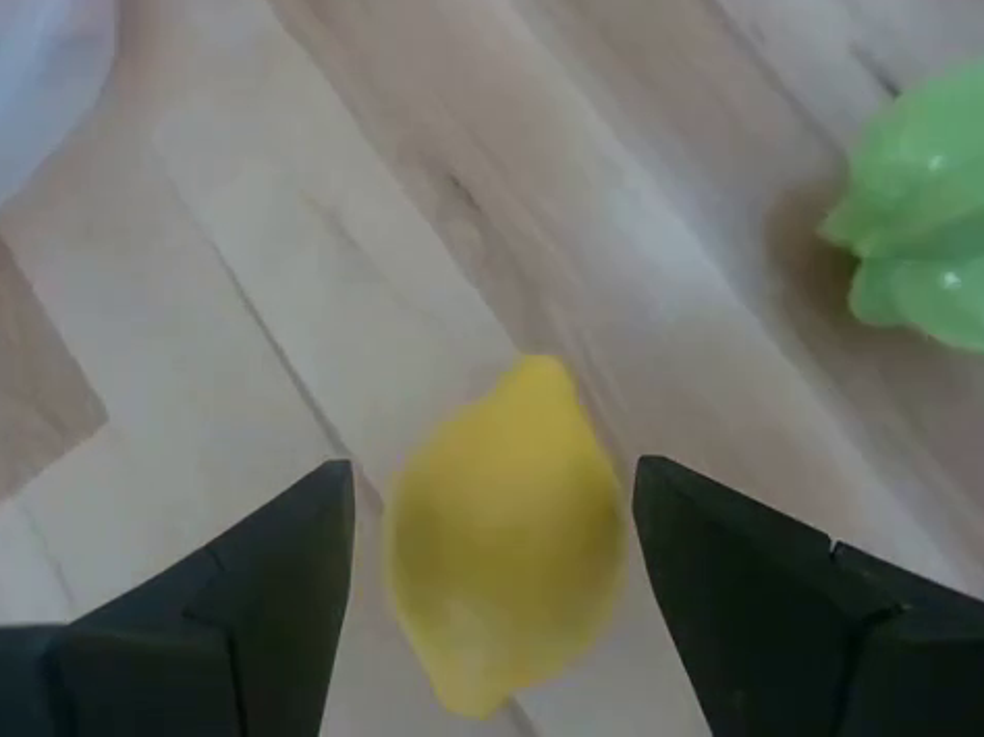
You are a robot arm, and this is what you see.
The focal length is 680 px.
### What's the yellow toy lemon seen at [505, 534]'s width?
4.5 cm

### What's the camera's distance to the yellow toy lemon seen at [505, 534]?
11.2 cm

